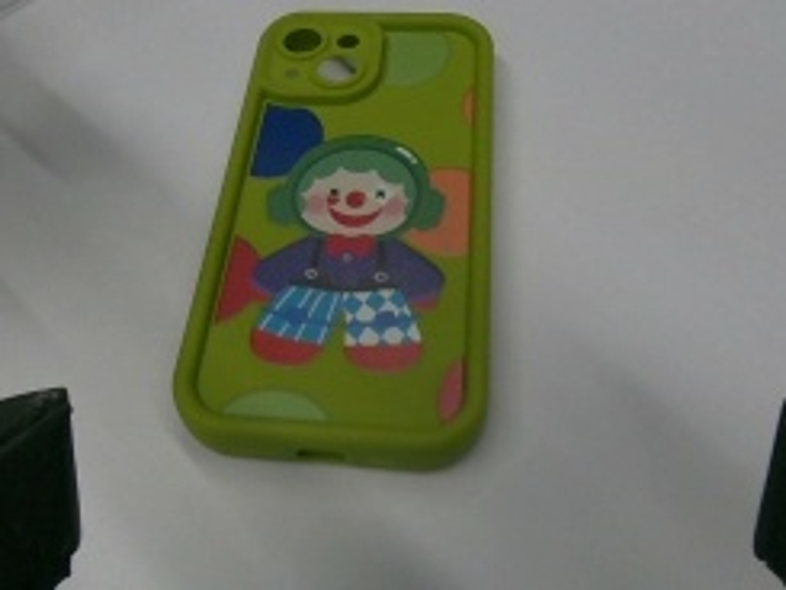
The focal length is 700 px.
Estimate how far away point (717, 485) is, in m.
0.158
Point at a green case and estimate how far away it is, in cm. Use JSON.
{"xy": [335, 347], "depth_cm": 17.1}
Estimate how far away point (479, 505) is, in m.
0.161
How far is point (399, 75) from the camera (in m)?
0.215
